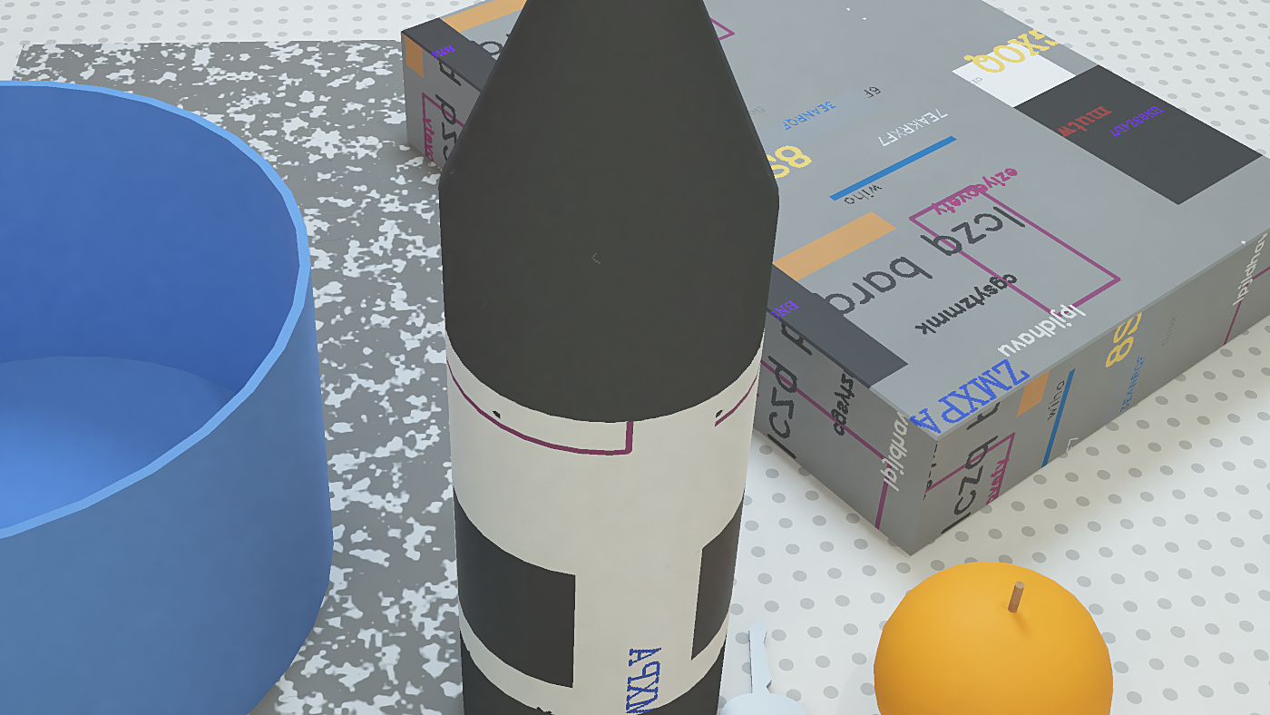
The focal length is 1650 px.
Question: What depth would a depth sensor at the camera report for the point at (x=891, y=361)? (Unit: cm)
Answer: 52.6 centimeters

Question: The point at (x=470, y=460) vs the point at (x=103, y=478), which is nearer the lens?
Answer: the point at (x=470, y=460)

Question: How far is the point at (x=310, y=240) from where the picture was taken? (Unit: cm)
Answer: 64.8 centimeters

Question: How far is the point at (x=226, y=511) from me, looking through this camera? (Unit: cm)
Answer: 42.7 centimeters

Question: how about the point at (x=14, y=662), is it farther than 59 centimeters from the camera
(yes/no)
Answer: no

